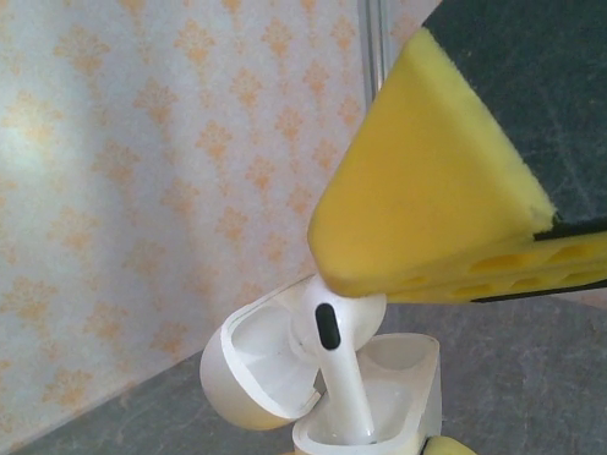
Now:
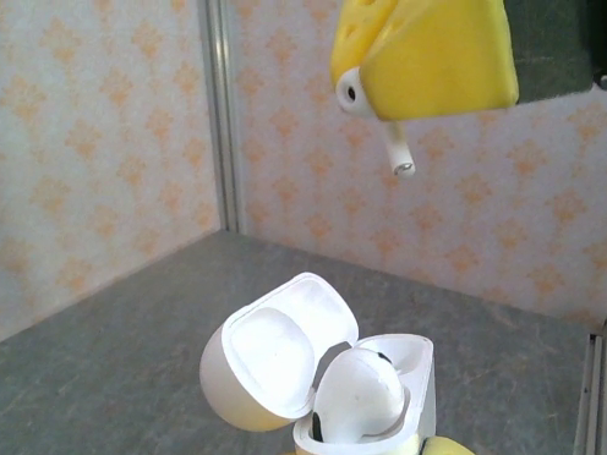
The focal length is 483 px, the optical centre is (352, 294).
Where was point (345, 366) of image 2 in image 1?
moved
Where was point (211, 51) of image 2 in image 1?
[372, 83]
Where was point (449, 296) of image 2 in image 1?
out of view
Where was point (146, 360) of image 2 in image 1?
hidden
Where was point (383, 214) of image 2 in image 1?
hidden
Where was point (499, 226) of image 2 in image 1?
out of view
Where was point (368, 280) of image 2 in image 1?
[537, 306]
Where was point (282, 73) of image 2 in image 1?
hidden
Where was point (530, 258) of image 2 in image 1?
out of view
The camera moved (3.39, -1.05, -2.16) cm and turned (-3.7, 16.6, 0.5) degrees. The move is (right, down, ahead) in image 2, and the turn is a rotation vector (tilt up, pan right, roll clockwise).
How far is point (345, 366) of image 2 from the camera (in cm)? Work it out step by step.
In image 1: it moved, so can't triangulate
Depth ≈ 8.0 cm
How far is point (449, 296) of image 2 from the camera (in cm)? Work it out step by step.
In image 1: out of view, so can't triangulate
Depth ≈ 78.3 cm
